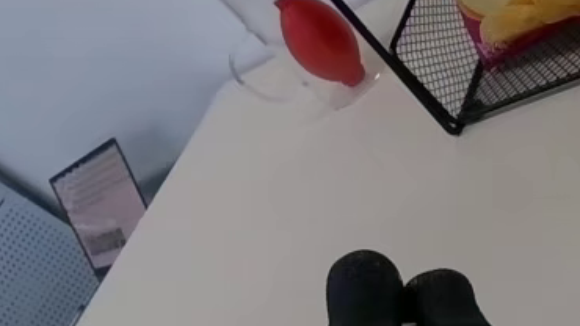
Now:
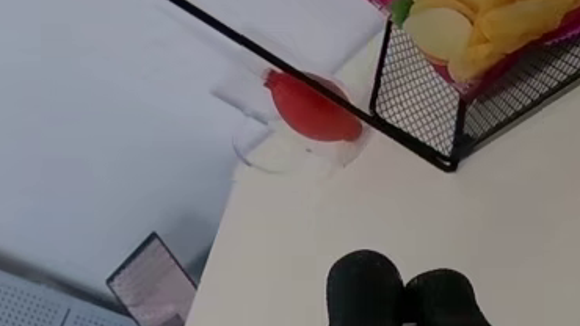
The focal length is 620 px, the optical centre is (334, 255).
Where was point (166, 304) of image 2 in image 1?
[109, 218]
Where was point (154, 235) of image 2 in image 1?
[112, 142]
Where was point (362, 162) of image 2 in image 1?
[361, 107]
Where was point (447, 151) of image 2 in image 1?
[455, 113]
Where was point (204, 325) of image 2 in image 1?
[151, 242]
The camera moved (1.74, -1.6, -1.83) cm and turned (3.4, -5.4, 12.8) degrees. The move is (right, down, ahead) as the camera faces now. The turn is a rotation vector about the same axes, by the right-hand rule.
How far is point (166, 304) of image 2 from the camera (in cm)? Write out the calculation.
Same point in image 1: (109, 218)
Lens distortion: small
Corrected for the turn = (109, 218) rotated by (-3.4, 5.4, -12.8) degrees = (174, 298)
Shift in x = 174 - 166 = 8 px, too small to triangulate
Depth by eye: about 106.7 cm
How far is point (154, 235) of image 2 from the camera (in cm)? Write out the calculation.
Same point in image 1: (112, 142)
Lens distortion: small
Corrected for the turn = (112, 142) rotated by (-3.4, 5.4, -12.8) degrees = (162, 226)
Shift in y = 226 - 235 = -9 px, too small to triangulate
Depth by eye: about 96.3 cm
